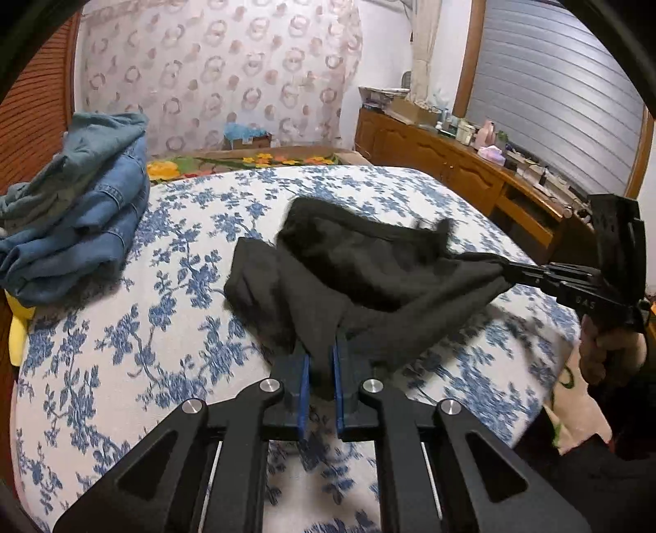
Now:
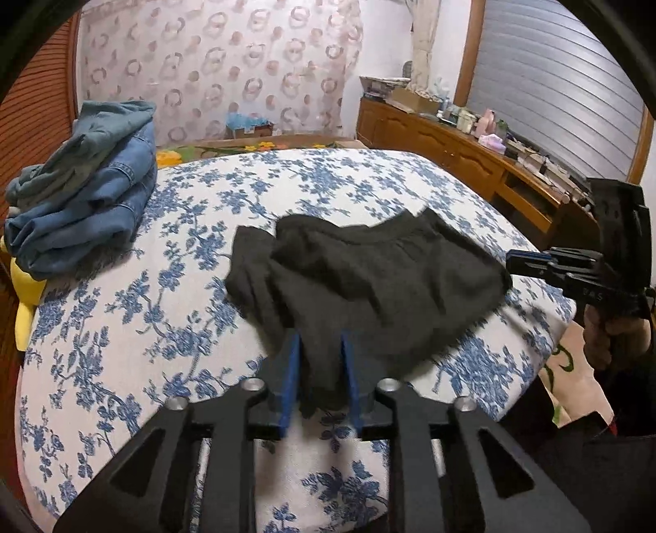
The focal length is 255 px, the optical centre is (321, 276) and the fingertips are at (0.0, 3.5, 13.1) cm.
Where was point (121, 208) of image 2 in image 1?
[108, 235]
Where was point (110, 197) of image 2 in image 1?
[97, 223]
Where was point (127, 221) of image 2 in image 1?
[115, 249]
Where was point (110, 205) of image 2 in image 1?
[96, 232]
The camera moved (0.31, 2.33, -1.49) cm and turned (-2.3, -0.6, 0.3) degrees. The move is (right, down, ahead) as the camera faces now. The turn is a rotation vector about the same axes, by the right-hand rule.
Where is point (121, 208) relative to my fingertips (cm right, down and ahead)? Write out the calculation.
In image 1: (108, 235)
Lens distortion: too large to triangulate
Depth by eye ≈ 18.5 cm
Right of the camera ≈ -19.5 cm
Down from the camera ≈ -6.7 cm
From the fingertips = (right, down, depth) − fingertips = (-19.5, -6.7, 18.5) − (0.0, 3.5, 13.1) = (-19.5, -10.2, 5.4) cm
Between the fingers? no
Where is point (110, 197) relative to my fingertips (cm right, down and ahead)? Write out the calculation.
In image 1: (97, 223)
Lens distortion: too large to triangulate
Depth by eye ≈ 16.9 cm
Right of the camera ≈ -19.8 cm
Down from the camera ≈ -7.5 cm
From the fingertips = (right, down, depth) − fingertips = (-19.8, -7.5, 16.9) − (0.0, 3.5, 13.1) = (-19.8, -11.0, 3.8) cm
Between the fingers? no
